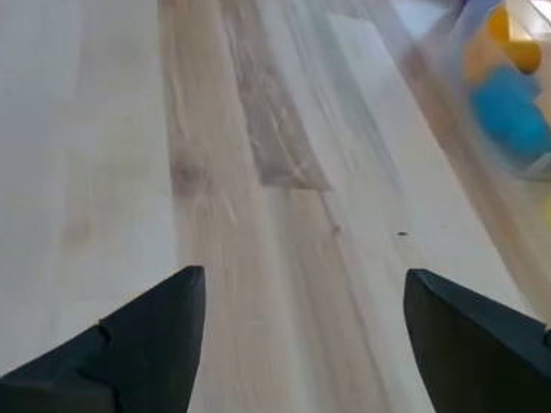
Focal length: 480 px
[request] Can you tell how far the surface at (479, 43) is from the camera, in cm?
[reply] It's about 33.4 cm away.
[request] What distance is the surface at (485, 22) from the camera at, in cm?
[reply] It's about 32.7 cm away.
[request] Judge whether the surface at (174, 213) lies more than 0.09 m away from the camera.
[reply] Yes
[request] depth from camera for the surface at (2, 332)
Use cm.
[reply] Depth: 15.3 cm.
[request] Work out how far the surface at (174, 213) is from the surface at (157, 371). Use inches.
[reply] Approximately 5.4 in.
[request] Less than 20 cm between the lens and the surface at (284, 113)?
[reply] No
